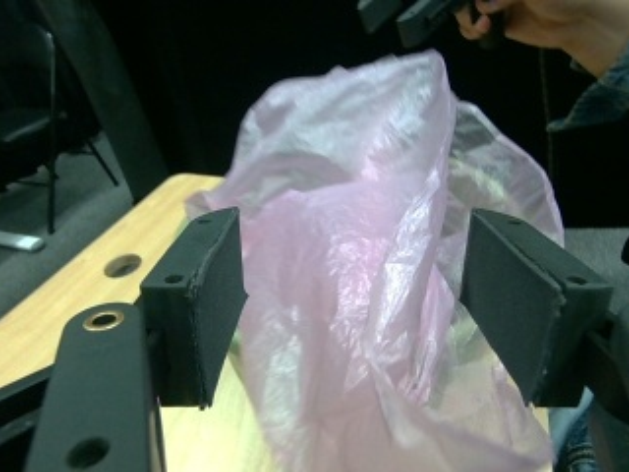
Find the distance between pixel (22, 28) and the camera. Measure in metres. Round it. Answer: approximately 1.82 metres
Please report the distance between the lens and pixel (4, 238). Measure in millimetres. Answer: approximately 1828 millimetres
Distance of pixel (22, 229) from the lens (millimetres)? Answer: approximately 1917 millimetres
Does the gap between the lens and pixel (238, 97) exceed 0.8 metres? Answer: yes
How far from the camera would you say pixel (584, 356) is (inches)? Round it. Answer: approximately 3 inches
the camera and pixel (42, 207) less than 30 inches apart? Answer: no
